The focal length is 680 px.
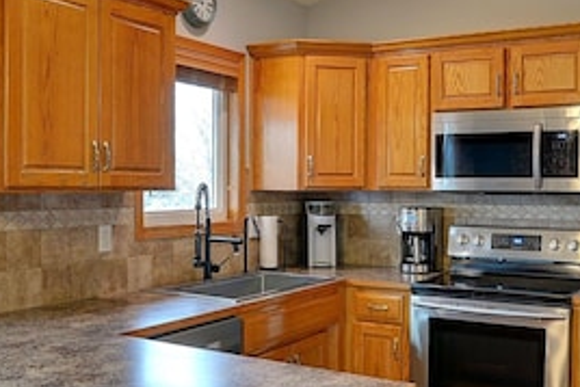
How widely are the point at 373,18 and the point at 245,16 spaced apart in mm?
877

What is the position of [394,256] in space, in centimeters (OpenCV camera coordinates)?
(67, 40, 426)

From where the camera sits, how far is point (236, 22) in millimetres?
3964

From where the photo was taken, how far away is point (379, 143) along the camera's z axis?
3975 mm

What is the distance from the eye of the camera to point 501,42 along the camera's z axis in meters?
3.59

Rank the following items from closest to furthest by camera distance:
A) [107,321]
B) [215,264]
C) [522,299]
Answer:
1. [107,321]
2. [522,299]
3. [215,264]

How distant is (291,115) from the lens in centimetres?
399

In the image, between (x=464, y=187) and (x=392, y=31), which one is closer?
(x=464, y=187)

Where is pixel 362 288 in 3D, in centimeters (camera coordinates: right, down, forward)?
(40, 52, 369)

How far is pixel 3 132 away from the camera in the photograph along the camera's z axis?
2.37 metres

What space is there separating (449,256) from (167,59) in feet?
6.66

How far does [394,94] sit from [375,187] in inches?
21.6

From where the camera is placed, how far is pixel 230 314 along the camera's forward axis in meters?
2.88

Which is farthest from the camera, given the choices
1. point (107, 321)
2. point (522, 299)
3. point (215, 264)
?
point (215, 264)

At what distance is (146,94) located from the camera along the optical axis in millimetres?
2870

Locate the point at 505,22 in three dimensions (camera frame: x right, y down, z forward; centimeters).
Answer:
(126, -100, 394)

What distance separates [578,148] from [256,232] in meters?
1.85

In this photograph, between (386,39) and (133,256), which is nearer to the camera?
(133,256)

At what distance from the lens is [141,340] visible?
226cm

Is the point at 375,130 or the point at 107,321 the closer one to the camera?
the point at 107,321

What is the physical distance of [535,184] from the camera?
136 inches

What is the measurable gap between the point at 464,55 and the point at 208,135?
1507mm

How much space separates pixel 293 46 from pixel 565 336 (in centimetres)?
215
